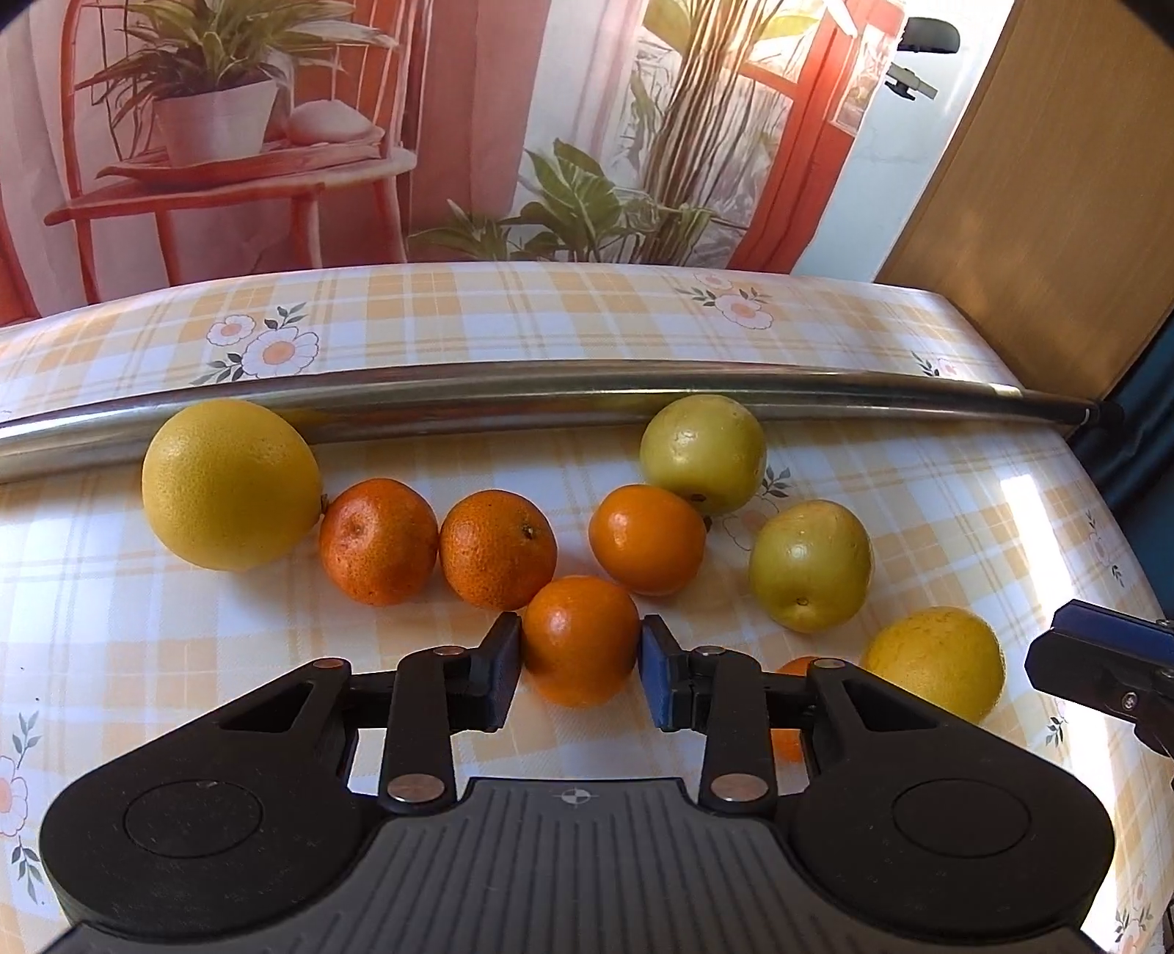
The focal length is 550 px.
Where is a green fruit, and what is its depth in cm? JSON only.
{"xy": [703, 448], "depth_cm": 18.6}
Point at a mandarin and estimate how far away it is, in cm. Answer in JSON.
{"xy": [580, 627], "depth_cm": 13.6}
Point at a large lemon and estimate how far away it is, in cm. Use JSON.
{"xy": [230, 478], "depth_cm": 13.5}
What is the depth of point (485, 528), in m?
0.16
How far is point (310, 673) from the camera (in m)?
0.09
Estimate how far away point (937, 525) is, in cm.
24.3
